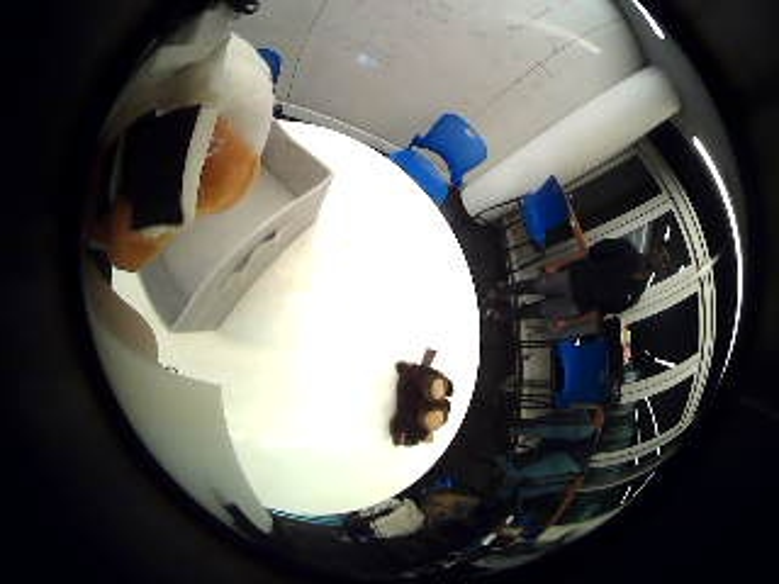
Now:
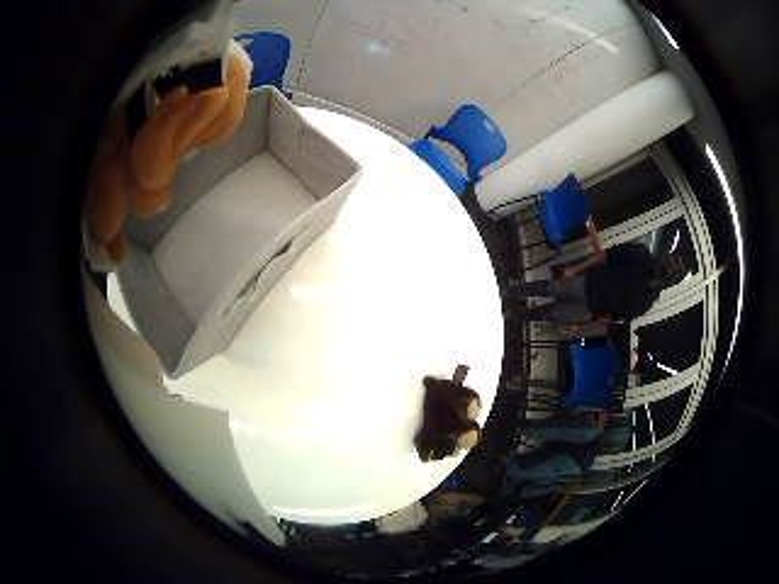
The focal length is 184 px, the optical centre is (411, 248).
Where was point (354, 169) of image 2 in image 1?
[326, 171]
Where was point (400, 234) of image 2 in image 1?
[374, 232]
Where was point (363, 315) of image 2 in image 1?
[339, 301]
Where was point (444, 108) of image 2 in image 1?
[426, 118]
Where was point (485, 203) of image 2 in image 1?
[470, 208]
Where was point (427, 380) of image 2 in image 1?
[400, 366]
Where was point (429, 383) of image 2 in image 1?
[402, 368]
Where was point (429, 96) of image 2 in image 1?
[413, 106]
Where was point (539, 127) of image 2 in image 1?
[520, 132]
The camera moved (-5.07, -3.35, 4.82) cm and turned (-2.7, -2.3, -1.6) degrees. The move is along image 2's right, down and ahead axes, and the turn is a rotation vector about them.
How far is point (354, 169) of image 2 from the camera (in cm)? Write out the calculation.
In image 1: (326, 171)
Lens distortion: too large to triangulate
Depth by eye ≈ 23.3 cm
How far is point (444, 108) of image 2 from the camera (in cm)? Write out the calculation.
In image 1: (426, 118)
Lens distortion: too large to triangulate
Depth by eye ≈ 136.6 cm
